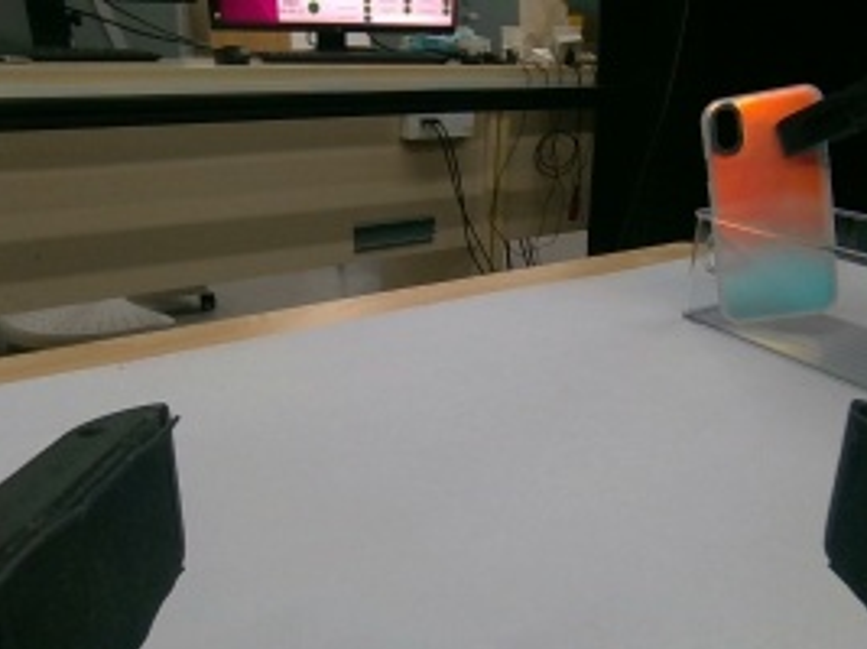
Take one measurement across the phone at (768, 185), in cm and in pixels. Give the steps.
True size ≈ 14.2 cm
Endpoints: (760, 91), (780, 314)
Apparent size = √((780 - 760)² + (314 - 91)²) = 224 px
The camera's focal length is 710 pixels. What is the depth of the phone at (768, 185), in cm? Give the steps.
Depth = focal length × true size / apparent size = 710 × 14.2 / 224 = 45.0 cm
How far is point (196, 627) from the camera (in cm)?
22.4
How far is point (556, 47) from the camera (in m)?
1.680
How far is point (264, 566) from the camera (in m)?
0.251
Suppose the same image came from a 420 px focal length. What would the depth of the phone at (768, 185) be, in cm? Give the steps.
Depth = focal length × true size / apparent size = 420 × 14.2 / 224 = 26.6 cm
